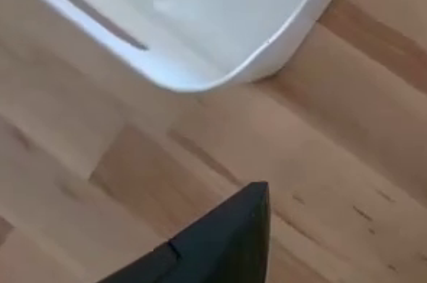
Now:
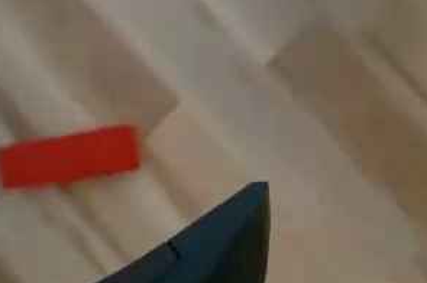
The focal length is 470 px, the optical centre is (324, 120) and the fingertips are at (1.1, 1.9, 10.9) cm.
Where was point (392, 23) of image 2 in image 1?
[194, 117]
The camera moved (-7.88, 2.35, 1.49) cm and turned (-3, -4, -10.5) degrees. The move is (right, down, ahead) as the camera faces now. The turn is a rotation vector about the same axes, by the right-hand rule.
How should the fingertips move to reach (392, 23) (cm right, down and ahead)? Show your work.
Same point in image 1: (194, 117)
Lens distortion: small
Corrected for the turn = (194, 117) rotated by (3, 4, 10.5) degrees = (233, 72)
Disparity in x = 233 - 392 = -159 px
Pixels from centre = 233 - 324 = -91 px
Depth = (focal length * move right - pixels from centre * move ahead) / disparity = (470 * (-7.88) - (-91) * 1.49) / (-159) = (-3703.6 - (-135.59)) / (-159) = -3568.01 / (-159) = 22.4 cm
Right of the camera = (x - centre x) * depth / focal length = (392 - 324) * 22.4 / 470 = 3.2 cm
Down from the camera = (y - centre y) * depth / focal length = (23 - 120) * 22.4 / 470 = -4.6 cm
From the fingertips = (right, down, depth) - fingertips = (3.2, -4.6, 22.4) - (1.1, 1.9, 10.9) = (2.1, -6.5, 11.5) cm
Would the fingertips close on that exact spot? no
